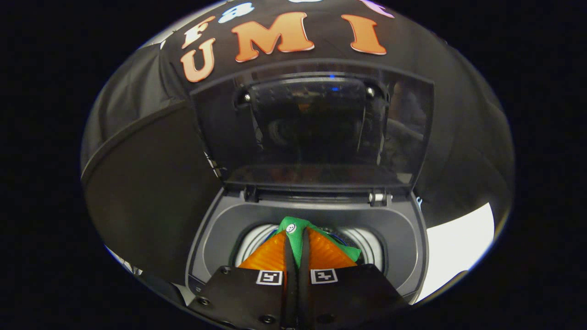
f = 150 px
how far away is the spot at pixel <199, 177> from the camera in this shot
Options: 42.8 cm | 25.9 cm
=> 25.9 cm
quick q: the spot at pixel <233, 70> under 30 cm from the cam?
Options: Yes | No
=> No
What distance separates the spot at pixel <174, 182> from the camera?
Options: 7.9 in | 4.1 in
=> 7.9 in
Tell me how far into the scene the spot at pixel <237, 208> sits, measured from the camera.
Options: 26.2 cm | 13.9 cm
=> 26.2 cm
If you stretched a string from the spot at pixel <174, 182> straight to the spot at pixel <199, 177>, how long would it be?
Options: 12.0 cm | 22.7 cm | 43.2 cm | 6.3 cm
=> 6.3 cm
